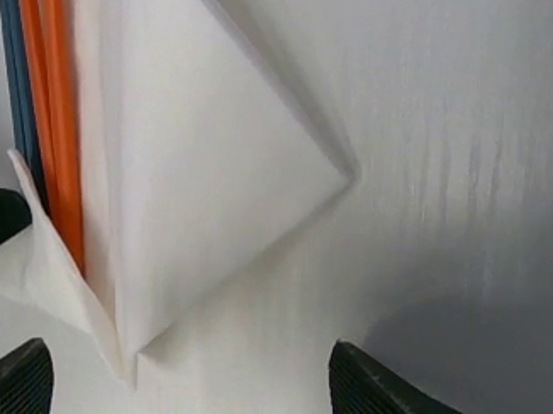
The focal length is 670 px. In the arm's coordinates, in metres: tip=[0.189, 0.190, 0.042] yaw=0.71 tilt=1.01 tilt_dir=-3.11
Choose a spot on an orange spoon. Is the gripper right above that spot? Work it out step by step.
Orange spoon: at (58, 136)
Going straight down, the gripper lands at: (283, 324)
Gap right in the image ≈ -0.096 m
Gap up in the image ≈ 0.039 m
Image right, in the arm's axes = (cos(yaw), sin(yaw)) = (cos(0.71), sin(0.71)) = (0.758, 0.652)
Image up, in the arm's axes = (-sin(yaw), cos(yaw)) = (-0.652, 0.758)
Move = gap right * image right + gap up * image up = -0.096 * (0.758, 0.652) + 0.039 * (-0.652, 0.758) = (-0.098, -0.033) m
Goal = tip + move = (0.189, 0.190) + (-0.098, -0.033) = (0.091, 0.157) m
Distance to move = sqrt((-0.098)^2 + (-0.033)^2) = 0.103 m
Lined up (within 0.02 m)? 0.103 >= 0.02, so no
